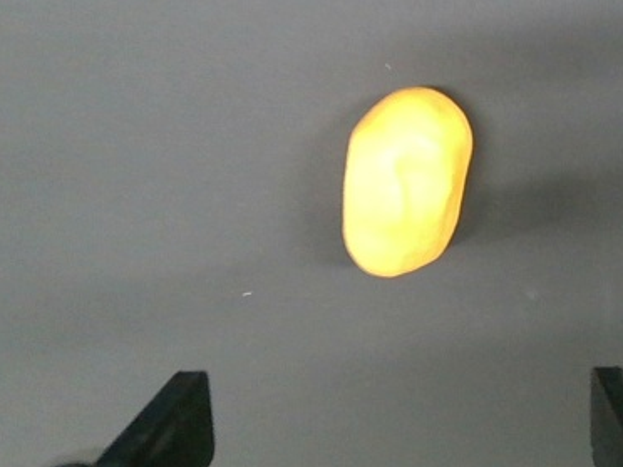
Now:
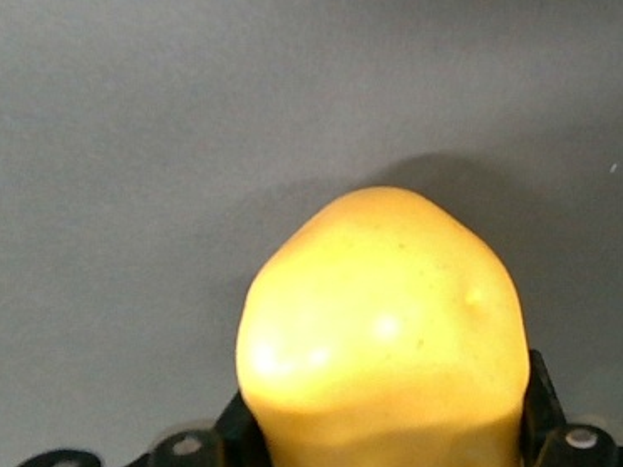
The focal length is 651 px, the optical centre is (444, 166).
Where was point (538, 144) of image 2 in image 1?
[350, 48]
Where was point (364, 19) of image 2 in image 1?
out of view
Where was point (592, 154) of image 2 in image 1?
[376, 54]
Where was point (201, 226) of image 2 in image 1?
[182, 89]
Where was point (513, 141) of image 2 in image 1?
[338, 46]
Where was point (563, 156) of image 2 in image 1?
[363, 55]
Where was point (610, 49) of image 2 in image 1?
[380, 2]
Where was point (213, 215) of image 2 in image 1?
[189, 82]
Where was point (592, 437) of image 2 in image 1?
on the gripper
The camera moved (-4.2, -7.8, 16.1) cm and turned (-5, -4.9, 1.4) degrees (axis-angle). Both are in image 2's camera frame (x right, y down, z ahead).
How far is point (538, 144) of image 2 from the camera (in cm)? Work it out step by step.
Match in image 1: (350, 48)
Lens distortion: small
Corrected for the turn = (350, 48) rotated by (5, 4.9, -1.4) degrees = (401, -9)
Shift in y = -9 − 144 = -153 px
Pixels from centre = -9 − 166 = -175 px
Depth = (focal length × move down − pixels from centre × move ahead) / shift = (651 × (-7.8) − (-175) × 16.1) / (-153) = (-5077.8 − (-2817.5)) / (-153) = -2260.3 / (-153) = 14.8 cm
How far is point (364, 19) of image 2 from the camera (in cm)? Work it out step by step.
Match in image 1: out of view, so can't triangulate
Depth ≈ 13.8 cm
